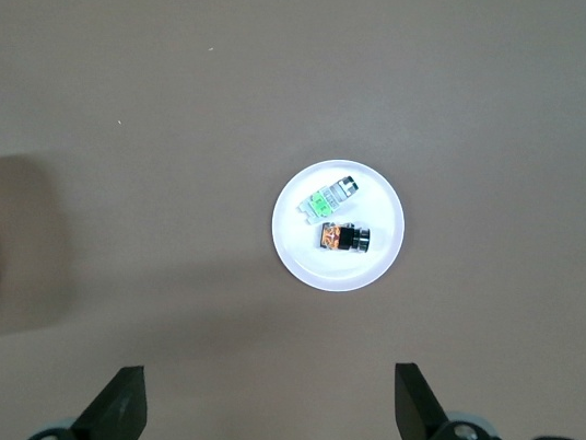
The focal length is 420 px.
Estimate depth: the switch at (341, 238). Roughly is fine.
Its depth is about 23 in.
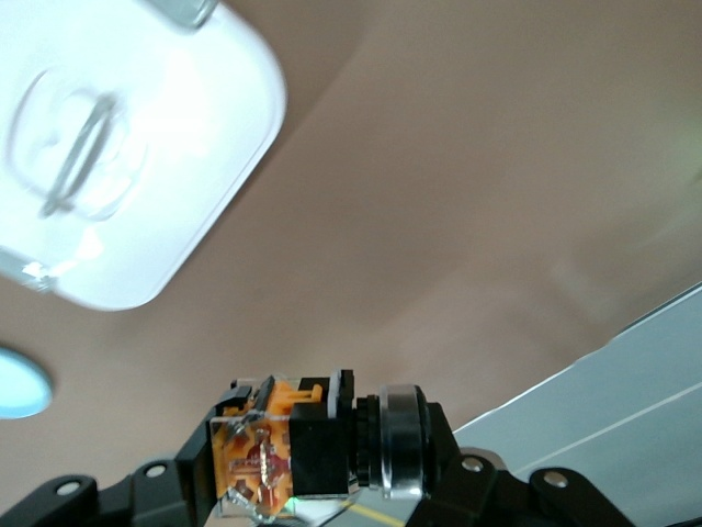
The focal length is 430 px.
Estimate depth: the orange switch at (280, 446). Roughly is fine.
Its depth is about 5 in.
